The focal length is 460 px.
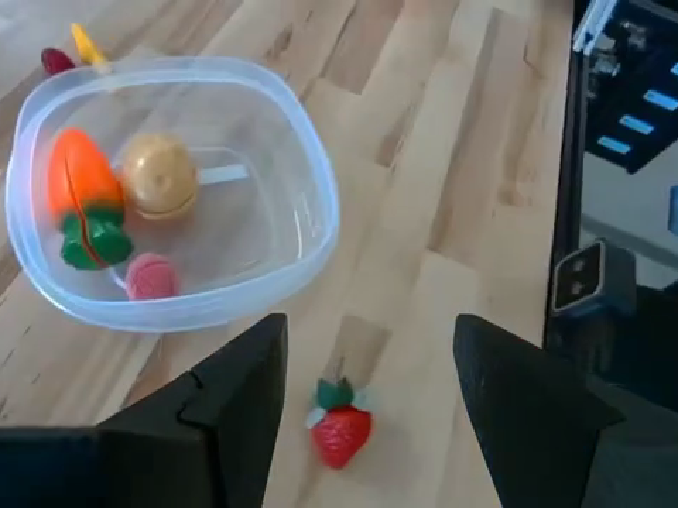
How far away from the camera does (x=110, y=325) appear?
0.749 ft

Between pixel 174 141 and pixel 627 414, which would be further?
pixel 174 141

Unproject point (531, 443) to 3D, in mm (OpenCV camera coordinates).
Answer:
(31, 31, 74)

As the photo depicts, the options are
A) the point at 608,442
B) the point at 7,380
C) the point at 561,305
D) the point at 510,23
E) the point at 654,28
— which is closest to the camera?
the point at 608,442

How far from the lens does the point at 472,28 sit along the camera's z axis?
471 mm

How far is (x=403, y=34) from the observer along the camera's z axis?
0.440 m

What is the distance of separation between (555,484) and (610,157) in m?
0.743

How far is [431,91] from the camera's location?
409 millimetres

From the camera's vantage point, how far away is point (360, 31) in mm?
427

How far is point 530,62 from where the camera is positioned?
1.527ft

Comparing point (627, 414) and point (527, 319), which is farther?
point (527, 319)

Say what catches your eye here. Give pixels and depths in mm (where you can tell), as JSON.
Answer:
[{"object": "orange carrot", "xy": [81, 177], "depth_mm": 249}, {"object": "clear round tub", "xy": [173, 191]}, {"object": "red strawberry", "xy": [339, 431], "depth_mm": 242}]

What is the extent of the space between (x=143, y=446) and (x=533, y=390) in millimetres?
58

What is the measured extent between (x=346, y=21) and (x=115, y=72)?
0.796 ft

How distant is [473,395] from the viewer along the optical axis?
0.095m

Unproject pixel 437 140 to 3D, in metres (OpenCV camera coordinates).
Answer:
(0.082, -0.095, 0.381)

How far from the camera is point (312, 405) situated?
26.0 cm

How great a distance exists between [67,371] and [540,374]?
24.8cm
